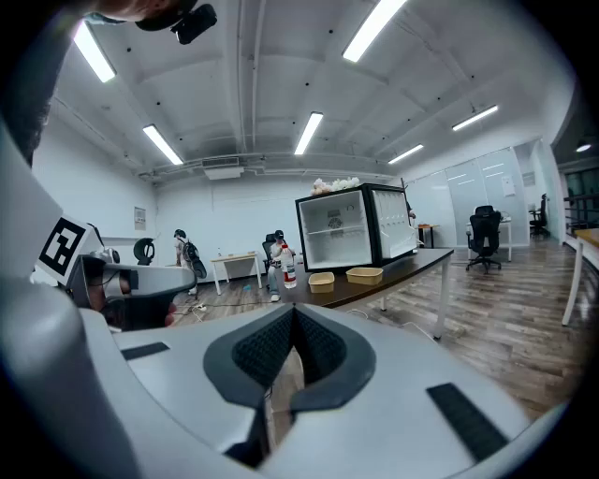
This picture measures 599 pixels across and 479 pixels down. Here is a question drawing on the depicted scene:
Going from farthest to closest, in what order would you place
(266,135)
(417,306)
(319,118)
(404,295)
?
(266,135), (319,118), (404,295), (417,306)

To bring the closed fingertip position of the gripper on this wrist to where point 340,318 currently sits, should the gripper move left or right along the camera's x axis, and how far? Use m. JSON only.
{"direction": "right", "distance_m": 0.034}

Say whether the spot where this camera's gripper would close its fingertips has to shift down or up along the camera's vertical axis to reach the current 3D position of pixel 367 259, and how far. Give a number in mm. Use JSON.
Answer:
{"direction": "down", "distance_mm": 93}

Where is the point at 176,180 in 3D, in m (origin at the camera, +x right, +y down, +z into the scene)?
(-3.627, -1.650, 3.312)

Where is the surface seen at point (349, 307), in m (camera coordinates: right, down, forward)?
(0.207, 0.287, 0.505)

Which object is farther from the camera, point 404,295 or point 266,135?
point 266,135

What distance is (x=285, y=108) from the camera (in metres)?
2.426

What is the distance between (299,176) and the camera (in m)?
4.186

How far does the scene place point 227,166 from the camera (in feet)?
10.382

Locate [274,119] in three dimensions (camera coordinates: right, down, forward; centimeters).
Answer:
(-52.2, -267.3, 270.1)

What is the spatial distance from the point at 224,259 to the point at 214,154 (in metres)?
2.851

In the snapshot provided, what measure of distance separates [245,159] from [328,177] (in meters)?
2.590

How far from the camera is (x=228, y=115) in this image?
7.067ft

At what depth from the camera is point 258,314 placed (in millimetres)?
87

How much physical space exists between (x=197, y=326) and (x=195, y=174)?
4.898m

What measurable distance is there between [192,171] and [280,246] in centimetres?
354.5

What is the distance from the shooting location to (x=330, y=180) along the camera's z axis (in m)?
4.406

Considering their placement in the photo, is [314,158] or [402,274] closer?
[402,274]

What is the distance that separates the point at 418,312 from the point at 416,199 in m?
4.560

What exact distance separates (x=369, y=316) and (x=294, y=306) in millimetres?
1749

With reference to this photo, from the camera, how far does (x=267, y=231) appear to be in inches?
151.93

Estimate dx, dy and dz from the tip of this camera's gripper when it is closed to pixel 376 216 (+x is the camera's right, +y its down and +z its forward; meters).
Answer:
(0.431, -0.152, 0.587)

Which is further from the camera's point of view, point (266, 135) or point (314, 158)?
point (314, 158)

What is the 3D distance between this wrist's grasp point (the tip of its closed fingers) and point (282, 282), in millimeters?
761

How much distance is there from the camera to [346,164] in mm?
4341

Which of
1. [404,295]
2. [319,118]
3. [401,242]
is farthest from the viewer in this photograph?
[319,118]

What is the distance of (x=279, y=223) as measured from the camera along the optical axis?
3951 millimetres
